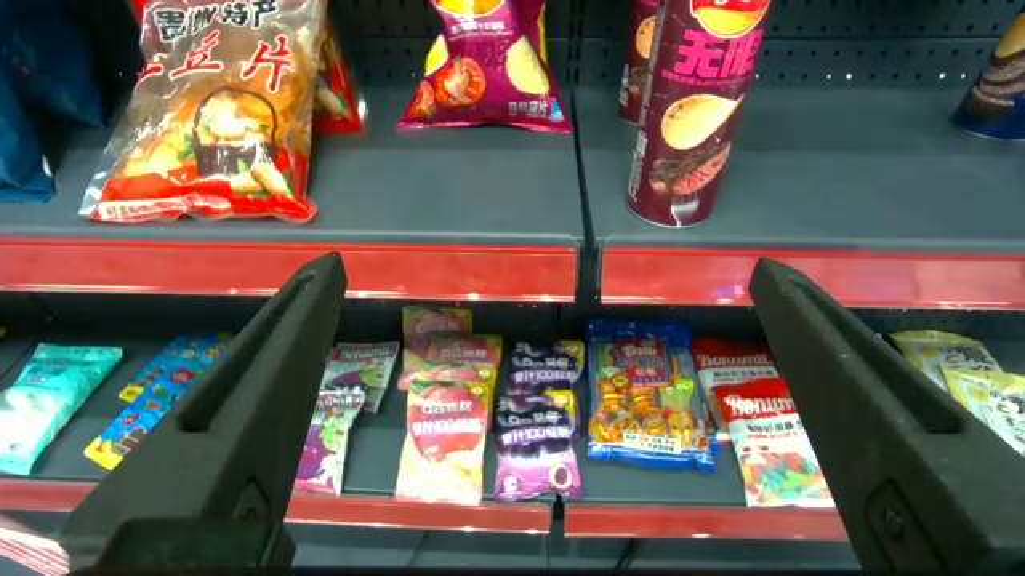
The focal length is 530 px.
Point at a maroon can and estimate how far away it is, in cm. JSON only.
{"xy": [697, 104], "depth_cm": 33.2}
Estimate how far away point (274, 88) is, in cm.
41.1
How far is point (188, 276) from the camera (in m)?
0.400
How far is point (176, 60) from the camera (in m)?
0.420
